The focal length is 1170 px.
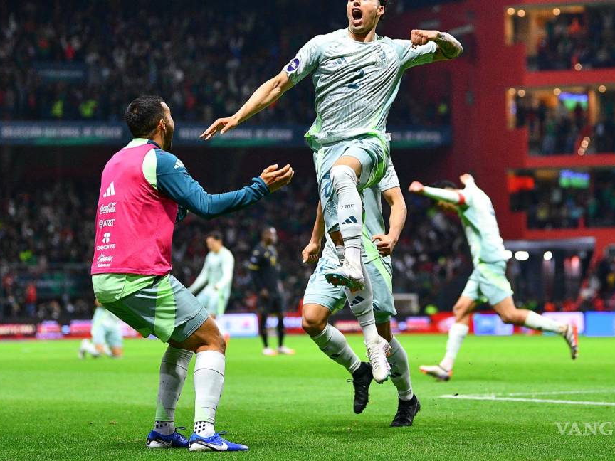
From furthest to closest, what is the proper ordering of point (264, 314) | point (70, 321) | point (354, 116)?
1. point (70, 321)
2. point (264, 314)
3. point (354, 116)

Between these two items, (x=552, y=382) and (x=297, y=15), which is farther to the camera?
(x=297, y=15)

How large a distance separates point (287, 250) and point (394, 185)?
33439 mm

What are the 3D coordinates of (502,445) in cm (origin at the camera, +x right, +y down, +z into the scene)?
(126, 140, 755)

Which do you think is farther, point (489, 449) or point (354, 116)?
point (354, 116)

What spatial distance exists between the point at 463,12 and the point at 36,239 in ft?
64.8

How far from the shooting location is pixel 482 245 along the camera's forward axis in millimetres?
15150

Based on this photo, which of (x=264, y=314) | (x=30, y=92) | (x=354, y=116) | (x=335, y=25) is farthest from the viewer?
(x=335, y=25)

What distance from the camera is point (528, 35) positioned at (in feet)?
157

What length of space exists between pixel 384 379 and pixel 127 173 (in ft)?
7.56

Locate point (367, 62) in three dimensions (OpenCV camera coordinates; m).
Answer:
(0.45, -1.27, 8.81)

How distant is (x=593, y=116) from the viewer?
4816cm

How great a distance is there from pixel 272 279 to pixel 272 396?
34.1ft

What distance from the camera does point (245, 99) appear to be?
43715 millimetres

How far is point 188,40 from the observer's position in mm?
47270

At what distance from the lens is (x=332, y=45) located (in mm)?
8826

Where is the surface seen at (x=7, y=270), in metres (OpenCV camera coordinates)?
(-9.30, 1.25, 36.43)

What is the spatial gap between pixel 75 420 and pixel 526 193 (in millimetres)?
38358

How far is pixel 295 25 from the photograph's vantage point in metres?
50.0

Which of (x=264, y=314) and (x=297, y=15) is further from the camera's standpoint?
(x=297, y=15)

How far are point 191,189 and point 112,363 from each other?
13166 mm

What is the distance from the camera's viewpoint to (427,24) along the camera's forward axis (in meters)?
49.2

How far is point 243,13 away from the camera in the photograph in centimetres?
4979
